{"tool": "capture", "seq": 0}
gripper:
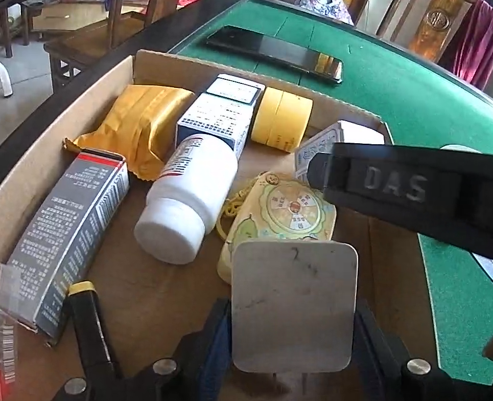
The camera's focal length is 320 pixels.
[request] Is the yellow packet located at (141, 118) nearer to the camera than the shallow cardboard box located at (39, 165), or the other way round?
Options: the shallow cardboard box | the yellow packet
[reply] the shallow cardboard box
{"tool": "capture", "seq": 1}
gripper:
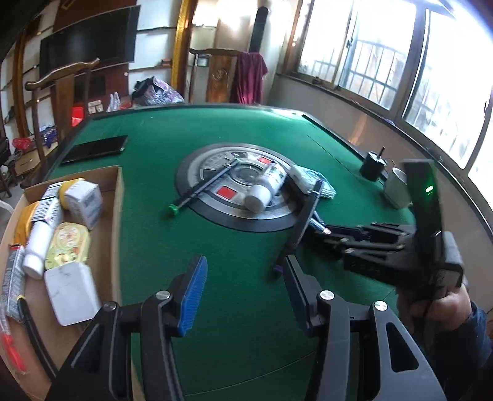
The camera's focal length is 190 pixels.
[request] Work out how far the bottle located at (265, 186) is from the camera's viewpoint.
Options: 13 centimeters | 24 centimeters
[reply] 24 centimeters
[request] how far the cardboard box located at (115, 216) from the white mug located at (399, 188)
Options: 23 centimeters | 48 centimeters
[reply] 48 centimeters
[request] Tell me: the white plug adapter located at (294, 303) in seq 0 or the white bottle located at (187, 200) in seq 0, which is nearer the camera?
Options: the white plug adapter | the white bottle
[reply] the white plug adapter
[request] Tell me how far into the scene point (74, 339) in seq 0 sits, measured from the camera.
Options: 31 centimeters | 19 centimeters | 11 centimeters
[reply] 11 centimeters
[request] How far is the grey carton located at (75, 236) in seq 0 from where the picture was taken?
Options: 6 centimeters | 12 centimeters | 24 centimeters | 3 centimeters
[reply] 12 centimeters
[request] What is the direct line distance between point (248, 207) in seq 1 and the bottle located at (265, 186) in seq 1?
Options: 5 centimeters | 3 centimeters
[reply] 3 centimeters
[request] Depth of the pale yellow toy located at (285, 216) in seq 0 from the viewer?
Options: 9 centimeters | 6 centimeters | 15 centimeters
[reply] 15 centimeters
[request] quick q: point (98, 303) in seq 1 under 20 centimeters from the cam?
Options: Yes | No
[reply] Yes
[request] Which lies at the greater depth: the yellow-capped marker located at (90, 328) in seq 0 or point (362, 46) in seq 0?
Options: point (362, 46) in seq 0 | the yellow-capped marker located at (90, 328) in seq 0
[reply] point (362, 46) in seq 0
